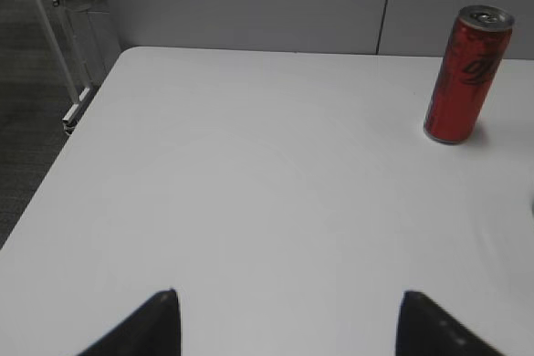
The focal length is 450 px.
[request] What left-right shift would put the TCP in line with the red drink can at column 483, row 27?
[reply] 0.190 meters right
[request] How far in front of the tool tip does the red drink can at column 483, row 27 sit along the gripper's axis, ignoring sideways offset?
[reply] Around 0.364 meters
